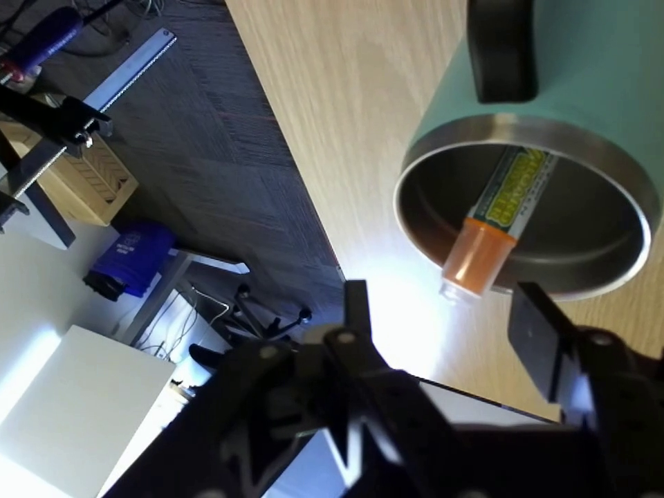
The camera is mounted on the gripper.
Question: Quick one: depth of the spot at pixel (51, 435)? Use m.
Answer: I'd say 2.26 m.

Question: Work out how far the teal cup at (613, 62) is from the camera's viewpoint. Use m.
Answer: 0.15 m or so.

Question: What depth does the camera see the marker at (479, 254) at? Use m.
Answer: Approximately 0.19 m.

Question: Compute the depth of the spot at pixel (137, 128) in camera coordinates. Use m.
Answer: Estimated at 1.89 m.

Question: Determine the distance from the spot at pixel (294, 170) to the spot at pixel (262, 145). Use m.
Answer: Around 0.13 m, point to point.

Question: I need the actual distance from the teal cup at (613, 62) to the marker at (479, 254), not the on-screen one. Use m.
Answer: Roughly 0.08 m in a straight line.

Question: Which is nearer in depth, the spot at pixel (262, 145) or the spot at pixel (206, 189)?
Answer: The spot at pixel (262, 145) is in front.

